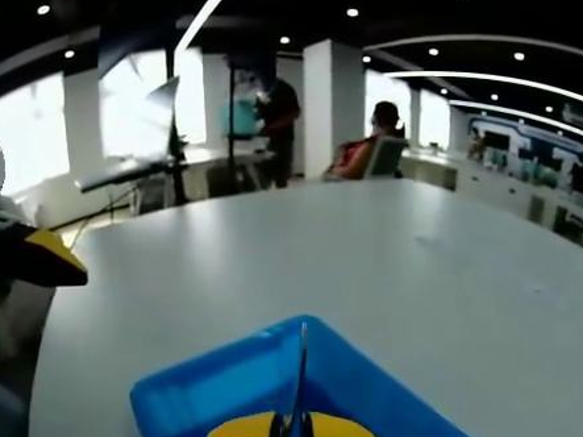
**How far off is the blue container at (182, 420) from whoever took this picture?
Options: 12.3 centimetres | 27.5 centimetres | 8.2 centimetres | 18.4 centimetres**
12.3 centimetres

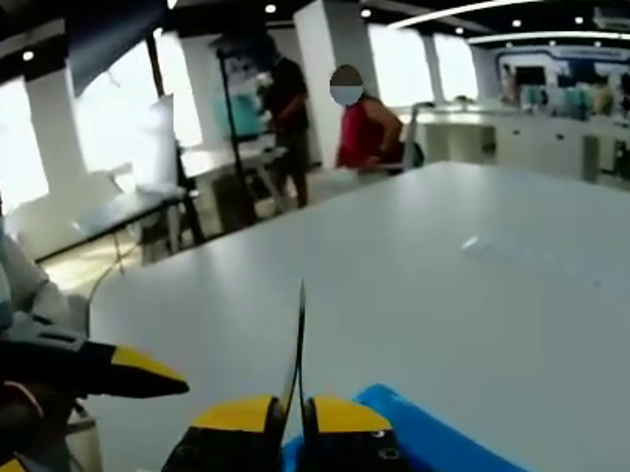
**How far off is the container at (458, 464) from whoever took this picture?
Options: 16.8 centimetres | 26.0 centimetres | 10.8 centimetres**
16.8 centimetres

